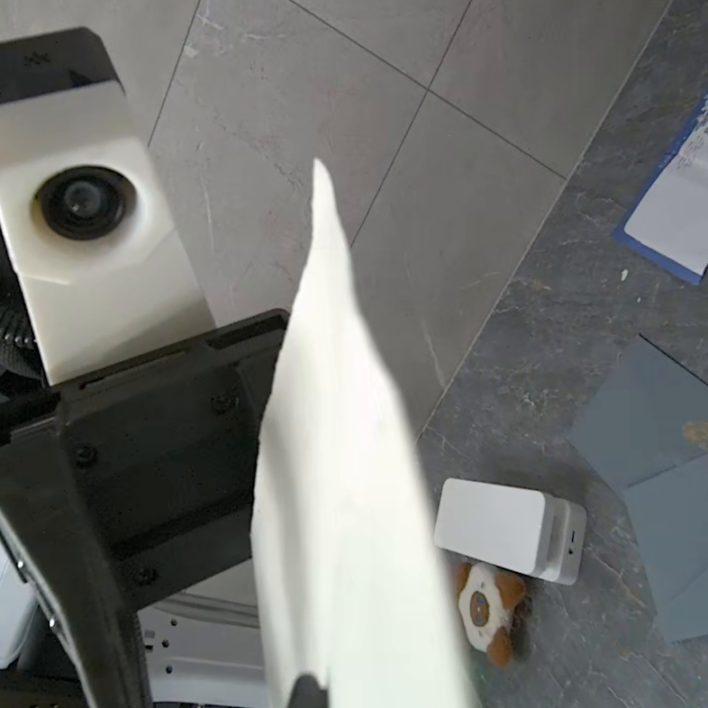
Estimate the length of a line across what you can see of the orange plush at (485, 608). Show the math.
Actual size ~ 7.0 cm
Edges: (477, 648), (494, 569)
Size in the image = sqrt((494 - 477)**2 + (648 - 569)**2) = 81 px
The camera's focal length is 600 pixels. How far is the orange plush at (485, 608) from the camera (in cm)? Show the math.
Distance from the camera = focal length * actual size / size in the image = 600 * 7.0 / 81 = 51.9 cm
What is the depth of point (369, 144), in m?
0.678
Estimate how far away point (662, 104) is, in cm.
59.5
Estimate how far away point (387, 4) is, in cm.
62.2
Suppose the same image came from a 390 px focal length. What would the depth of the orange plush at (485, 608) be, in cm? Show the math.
Distance from the camera = focal length * actual size / size in the image = 390 * 7.0 / 81 = 33.7 cm
